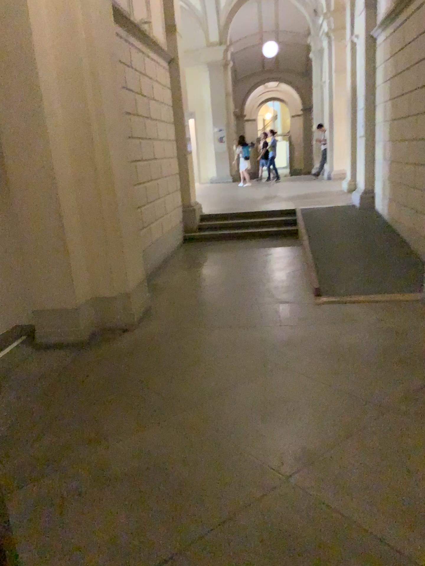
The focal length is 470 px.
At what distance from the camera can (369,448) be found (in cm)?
234

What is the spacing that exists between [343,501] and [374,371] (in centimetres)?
127

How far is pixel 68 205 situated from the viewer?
3752mm

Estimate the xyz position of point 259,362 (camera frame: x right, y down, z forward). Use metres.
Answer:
(0.34, 0.62, 3.39)

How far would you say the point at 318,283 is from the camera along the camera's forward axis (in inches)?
194

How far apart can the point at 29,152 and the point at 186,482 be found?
106 inches

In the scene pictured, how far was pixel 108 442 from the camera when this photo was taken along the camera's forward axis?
2.57 meters

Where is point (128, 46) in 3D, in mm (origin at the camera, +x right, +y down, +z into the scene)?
(-790, -2190, 4461)

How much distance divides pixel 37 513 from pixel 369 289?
12.0 feet

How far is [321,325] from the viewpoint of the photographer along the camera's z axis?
399 centimetres

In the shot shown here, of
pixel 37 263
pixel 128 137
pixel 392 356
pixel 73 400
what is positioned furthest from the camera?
pixel 128 137

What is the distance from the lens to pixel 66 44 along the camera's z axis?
3.58 m

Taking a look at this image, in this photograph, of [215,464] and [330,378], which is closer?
[215,464]

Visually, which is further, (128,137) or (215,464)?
(128,137)

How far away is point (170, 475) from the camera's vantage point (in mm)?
2270

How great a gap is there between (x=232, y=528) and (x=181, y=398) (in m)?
1.15

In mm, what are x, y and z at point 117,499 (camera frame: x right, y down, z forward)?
(-427, 1012, 2131)

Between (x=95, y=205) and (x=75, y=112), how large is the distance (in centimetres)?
75

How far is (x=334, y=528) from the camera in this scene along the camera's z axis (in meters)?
1.88

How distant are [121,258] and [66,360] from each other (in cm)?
101

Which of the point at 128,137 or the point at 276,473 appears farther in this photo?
the point at 128,137

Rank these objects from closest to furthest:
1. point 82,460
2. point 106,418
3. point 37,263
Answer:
point 82,460
point 106,418
point 37,263

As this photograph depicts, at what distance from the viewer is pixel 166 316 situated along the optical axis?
4.50 m
